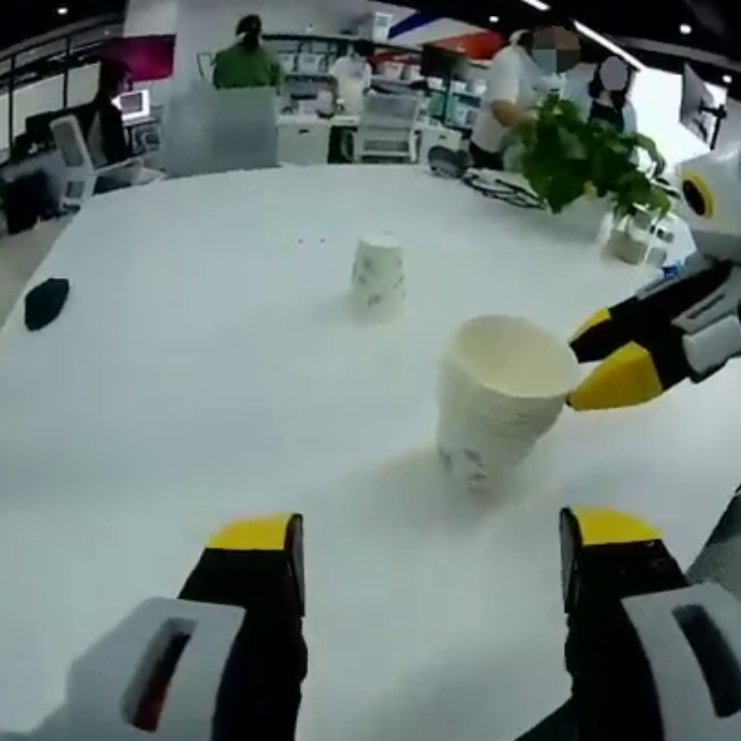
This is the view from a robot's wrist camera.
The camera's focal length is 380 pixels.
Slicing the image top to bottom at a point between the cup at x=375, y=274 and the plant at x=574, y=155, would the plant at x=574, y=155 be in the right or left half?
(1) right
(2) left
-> (1) right
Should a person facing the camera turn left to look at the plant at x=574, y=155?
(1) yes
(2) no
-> (1) yes
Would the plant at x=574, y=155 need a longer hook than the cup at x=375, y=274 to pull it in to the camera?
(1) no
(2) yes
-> (2) yes
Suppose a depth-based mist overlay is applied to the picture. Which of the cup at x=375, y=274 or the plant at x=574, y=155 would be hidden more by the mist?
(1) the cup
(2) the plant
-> (2) the plant
